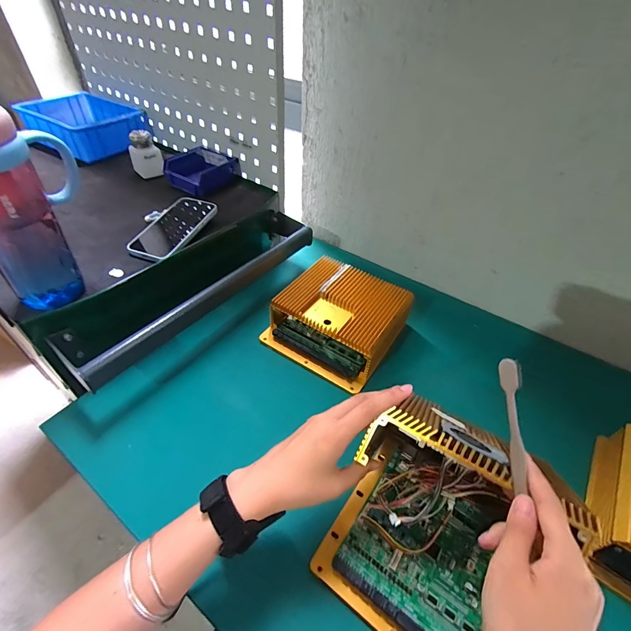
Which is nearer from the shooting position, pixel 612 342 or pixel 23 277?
pixel 23 277

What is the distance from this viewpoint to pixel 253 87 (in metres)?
0.575

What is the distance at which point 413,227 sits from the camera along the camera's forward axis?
0.638 meters

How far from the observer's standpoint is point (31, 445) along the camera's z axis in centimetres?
113.7

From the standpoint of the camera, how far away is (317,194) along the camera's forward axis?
2.378 feet

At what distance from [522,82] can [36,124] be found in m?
0.926

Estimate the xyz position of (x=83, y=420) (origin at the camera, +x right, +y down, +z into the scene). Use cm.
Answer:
(-30.5, 13.8, 45.0)

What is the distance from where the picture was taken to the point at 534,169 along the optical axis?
480 millimetres

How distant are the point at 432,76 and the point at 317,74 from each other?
0.197 metres

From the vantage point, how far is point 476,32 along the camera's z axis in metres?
0.432

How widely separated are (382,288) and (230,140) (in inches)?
16.74

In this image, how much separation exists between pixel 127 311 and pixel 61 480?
3.005 ft

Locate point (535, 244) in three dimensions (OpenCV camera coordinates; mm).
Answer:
(345, -111, 537)

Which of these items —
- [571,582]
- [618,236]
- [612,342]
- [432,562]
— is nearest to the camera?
[571,582]

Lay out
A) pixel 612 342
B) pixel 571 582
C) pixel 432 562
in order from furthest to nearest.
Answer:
pixel 612 342 → pixel 432 562 → pixel 571 582

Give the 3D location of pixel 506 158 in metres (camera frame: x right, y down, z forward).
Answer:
(0.272, -0.224, 0.487)

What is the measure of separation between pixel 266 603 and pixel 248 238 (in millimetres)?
573

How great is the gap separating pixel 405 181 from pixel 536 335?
350mm

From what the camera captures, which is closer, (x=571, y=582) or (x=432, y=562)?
(x=571, y=582)

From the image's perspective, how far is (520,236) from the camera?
54.1 centimetres

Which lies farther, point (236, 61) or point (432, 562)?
point (236, 61)

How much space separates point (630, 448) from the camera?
0.390 metres

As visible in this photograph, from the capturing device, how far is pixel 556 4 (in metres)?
0.378
